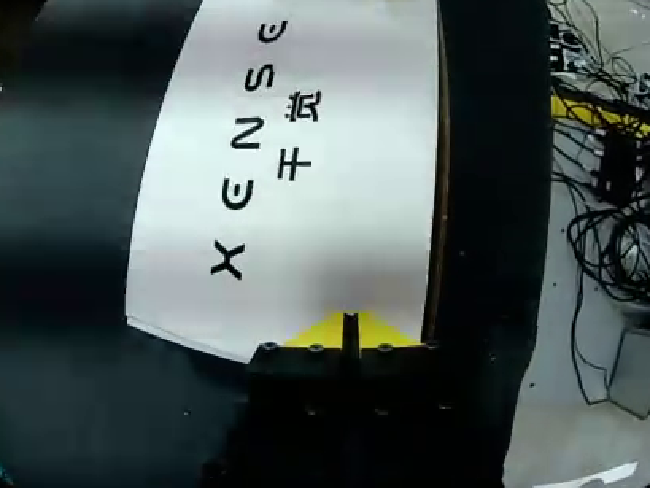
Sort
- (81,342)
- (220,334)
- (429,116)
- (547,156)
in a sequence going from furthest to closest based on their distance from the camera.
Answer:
(81,342), (547,156), (220,334), (429,116)

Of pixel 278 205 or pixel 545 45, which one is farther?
pixel 545 45

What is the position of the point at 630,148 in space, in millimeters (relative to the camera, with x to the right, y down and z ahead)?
(903, -241, 658)

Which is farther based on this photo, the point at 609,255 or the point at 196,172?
the point at 609,255

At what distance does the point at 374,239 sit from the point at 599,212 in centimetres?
93.5

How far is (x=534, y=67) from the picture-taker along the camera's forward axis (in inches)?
6.03

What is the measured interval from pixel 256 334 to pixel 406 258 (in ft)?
0.198

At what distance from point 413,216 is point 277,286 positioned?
0.174 feet

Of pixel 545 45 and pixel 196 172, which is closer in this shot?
pixel 196 172

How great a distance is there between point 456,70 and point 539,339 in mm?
820

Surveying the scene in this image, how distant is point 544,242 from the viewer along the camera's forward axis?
0.489 ft

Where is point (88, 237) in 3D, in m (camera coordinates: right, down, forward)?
(-0.177, 0.003, 0.206)

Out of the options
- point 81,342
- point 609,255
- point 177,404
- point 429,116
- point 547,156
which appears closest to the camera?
point 429,116

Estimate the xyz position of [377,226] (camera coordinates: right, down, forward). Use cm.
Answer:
(1.7, -0.6, 10.9)

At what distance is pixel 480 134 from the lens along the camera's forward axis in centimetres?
15.7

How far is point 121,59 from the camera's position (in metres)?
0.217

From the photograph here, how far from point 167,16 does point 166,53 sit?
0.045 m

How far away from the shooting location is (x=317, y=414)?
0.068 m

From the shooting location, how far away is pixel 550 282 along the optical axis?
727 millimetres

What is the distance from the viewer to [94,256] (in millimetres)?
203

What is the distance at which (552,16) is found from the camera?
816mm

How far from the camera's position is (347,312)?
0.364ft

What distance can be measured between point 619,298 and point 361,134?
977mm
